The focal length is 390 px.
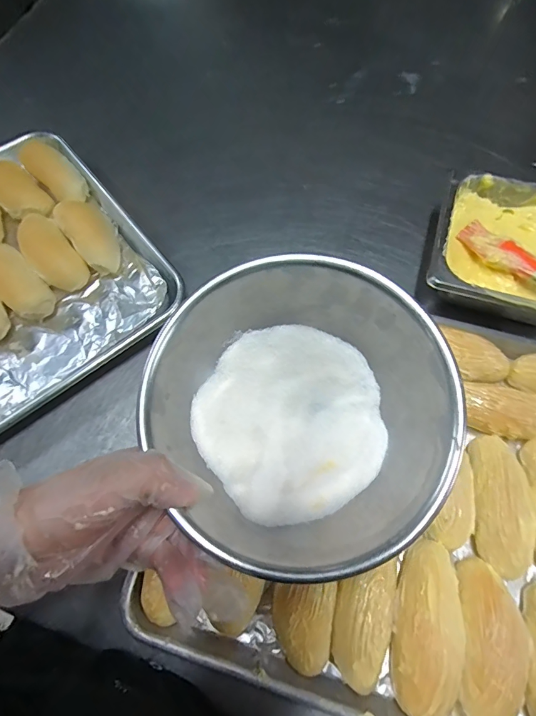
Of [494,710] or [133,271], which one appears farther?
[133,271]

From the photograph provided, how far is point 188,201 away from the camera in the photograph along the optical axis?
1.584 feet

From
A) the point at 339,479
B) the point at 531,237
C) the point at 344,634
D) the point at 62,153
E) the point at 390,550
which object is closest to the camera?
the point at 390,550

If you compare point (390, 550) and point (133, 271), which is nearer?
point (390, 550)

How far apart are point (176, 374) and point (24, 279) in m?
0.268

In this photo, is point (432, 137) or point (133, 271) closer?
point (133, 271)

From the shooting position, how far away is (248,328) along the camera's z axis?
27.6 cm

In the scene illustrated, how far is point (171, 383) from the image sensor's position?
24.3cm

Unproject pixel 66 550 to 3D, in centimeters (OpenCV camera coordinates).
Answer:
(-9.7, 9.3, 18.9)

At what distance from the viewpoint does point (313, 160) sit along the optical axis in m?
0.495

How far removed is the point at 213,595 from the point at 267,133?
50.4 centimetres

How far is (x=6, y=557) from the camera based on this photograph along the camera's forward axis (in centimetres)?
17.3

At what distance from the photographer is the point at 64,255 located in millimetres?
424

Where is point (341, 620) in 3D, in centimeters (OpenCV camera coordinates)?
(5.3, 18.8, 28.0)

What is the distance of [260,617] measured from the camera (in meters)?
0.306

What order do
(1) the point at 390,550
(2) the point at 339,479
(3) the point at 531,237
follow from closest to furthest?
(1) the point at 390,550 < (2) the point at 339,479 < (3) the point at 531,237

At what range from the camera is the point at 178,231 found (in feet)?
1.525

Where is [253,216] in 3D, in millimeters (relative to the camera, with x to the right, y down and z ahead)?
(-17, -170, 470)

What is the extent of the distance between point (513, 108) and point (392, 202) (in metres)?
0.246

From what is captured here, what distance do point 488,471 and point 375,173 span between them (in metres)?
0.376

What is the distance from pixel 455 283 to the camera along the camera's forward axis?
362mm

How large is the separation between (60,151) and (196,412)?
418mm

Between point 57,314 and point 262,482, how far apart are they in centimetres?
30.8
